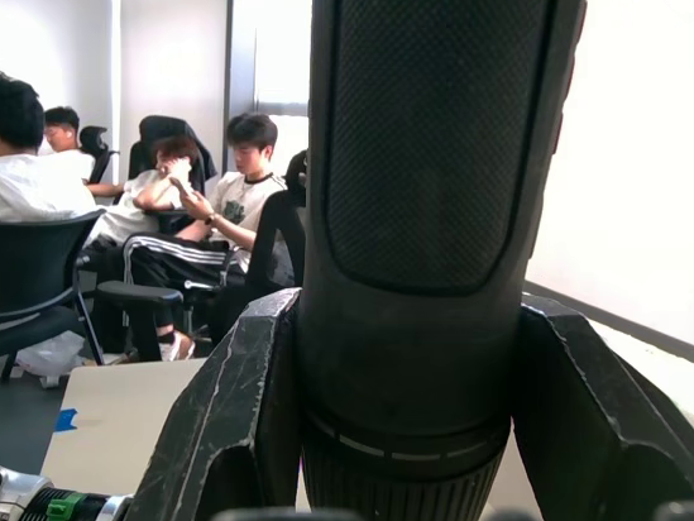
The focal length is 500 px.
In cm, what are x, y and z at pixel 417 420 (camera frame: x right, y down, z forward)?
(1.0, 2.3, 7.2)

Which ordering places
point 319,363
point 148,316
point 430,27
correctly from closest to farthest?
1. point 430,27
2. point 319,363
3. point 148,316

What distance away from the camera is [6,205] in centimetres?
133.2

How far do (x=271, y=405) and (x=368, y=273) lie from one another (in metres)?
0.021

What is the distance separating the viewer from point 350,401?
0.240ft

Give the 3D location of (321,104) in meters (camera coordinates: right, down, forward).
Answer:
(-0.003, -0.019, 0.060)

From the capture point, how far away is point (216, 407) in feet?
0.204

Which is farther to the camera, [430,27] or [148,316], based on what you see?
[148,316]

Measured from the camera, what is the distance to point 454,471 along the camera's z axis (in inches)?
2.99

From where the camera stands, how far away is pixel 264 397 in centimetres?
6.3

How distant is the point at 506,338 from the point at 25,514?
333 millimetres

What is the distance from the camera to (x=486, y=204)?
0.197 ft

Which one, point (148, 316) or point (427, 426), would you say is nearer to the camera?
point (427, 426)

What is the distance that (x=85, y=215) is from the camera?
5.028ft

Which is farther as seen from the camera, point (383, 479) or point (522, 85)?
point (383, 479)

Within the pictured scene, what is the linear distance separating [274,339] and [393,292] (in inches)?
0.80

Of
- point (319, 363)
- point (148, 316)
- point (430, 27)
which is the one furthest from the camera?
point (148, 316)

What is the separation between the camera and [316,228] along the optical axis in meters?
0.066

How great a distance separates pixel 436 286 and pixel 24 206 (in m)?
1.569

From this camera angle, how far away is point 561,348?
0.069 metres

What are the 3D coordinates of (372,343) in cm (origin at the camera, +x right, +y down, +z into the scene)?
(0.4, 1.1, 6.8)
